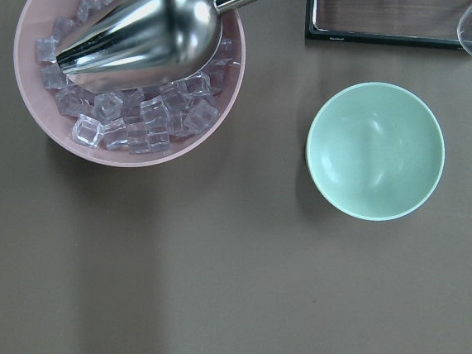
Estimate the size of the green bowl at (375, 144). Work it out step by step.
Actual size ≈ 13.2 cm
Edges: (327, 102), (424, 200)
Size in pixels = √((424 - 327)² + (200 - 102)²) = 138 px
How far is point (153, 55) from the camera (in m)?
0.324
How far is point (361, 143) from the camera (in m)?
0.413
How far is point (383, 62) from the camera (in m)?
0.430
